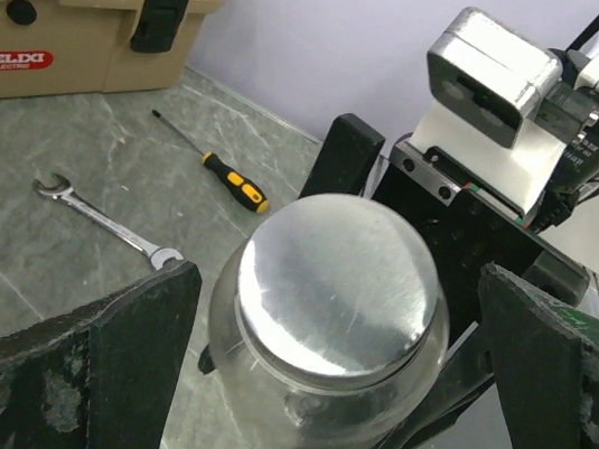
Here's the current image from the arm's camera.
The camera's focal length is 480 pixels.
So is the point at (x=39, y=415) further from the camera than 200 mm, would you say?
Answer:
no
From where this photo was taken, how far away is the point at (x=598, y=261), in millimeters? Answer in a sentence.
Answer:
The point at (x=598, y=261) is at a depth of 1024 mm.
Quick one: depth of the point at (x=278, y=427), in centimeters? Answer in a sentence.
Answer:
The distance from the camera to the point at (x=278, y=427) is 13.1 cm.
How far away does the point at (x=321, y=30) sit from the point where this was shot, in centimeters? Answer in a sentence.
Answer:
The distance from the camera to the point at (x=321, y=30) is 71.7 cm.
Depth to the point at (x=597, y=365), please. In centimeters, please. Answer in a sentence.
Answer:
The distance between the lens and the point at (x=597, y=365) is 7.2 cm.
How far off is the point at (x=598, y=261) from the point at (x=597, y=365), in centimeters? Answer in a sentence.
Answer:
The distance from the point at (x=597, y=365) to the point at (x=598, y=261) is 114.4 cm.
